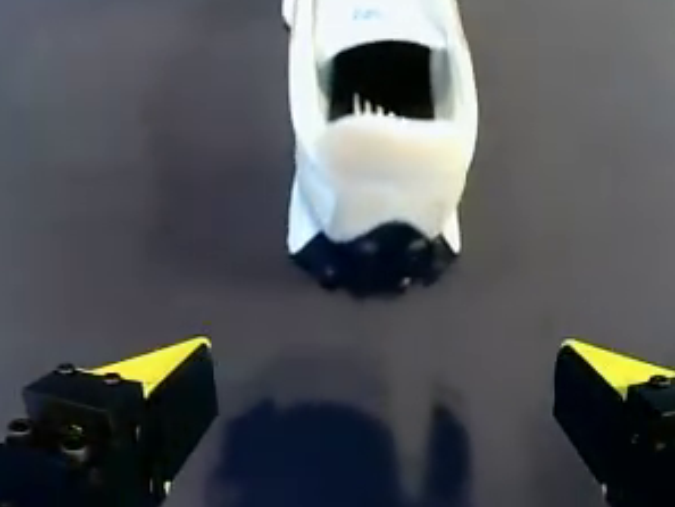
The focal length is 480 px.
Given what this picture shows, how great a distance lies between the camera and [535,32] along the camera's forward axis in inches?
12.47

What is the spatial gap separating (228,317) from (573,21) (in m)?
0.342

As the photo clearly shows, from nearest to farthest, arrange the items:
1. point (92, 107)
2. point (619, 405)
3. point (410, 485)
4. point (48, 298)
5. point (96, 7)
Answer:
point (619, 405)
point (410, 485)
point (48, 298)
point (92, 107)
point (96, 7)

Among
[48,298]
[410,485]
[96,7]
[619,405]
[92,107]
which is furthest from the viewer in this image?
[96,7]

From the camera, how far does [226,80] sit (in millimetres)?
297

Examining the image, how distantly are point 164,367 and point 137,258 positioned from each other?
18.0 cm

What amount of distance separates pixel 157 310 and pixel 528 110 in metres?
0.268

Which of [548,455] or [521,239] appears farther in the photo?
[521,239]

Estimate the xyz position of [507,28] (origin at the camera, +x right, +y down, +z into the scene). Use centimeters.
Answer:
(12.8, -16.8, 31.6)

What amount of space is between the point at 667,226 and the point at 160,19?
1.312 feet

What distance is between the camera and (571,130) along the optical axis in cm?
29.3

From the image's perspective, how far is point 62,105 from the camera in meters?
0.291

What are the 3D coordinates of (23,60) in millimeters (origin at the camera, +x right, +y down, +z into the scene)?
(-259, -140, 302)

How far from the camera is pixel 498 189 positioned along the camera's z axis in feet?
0.919

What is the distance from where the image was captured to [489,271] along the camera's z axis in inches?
10.48

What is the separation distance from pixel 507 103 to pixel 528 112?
0.016 m

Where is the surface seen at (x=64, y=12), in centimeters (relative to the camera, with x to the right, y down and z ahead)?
(-23.5, -18.7, 31.5)

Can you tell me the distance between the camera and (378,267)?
0.225 m

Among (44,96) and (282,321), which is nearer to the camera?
(282,321)

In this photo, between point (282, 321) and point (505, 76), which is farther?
point (505, 76)

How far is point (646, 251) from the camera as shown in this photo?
0.885 feet

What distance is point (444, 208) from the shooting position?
0.183m
